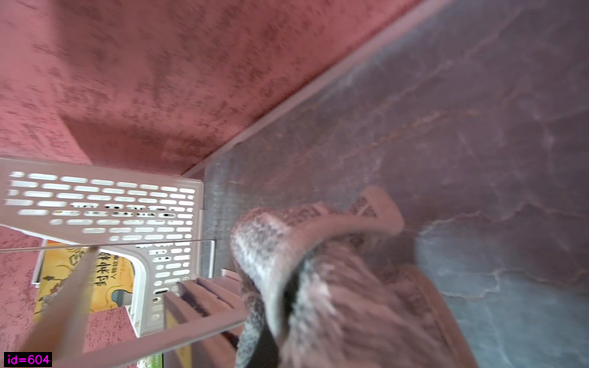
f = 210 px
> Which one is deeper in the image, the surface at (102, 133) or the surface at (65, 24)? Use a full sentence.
Of the surface at (65, 24) and the surface at (102, 133), the more distant from the viewpoint is the surface at (102, 133).
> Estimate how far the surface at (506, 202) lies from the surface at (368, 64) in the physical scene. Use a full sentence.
The surface at (368, 64) and the surface at (506, 202) are 0.125 metres apart.
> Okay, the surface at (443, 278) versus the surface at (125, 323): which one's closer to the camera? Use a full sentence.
In the comparison between the surface at (443, 278) and the surface at (125, 323), the closer to the camera is the surface at (443, 278).
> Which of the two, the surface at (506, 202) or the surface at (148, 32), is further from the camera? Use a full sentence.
Given the surface at (506, 202) and the surface at (148, 32), the farther one from the lens is the surface at (148, 32).
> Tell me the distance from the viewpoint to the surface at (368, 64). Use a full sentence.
From the viewpoint of this photo, the surface at (368, 64) is 0.166 metres away.
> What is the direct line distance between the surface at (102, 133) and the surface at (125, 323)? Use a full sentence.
The straight-line distance between the surface at (102, 133) and the surface at (125, 323) is 0.646 metres.
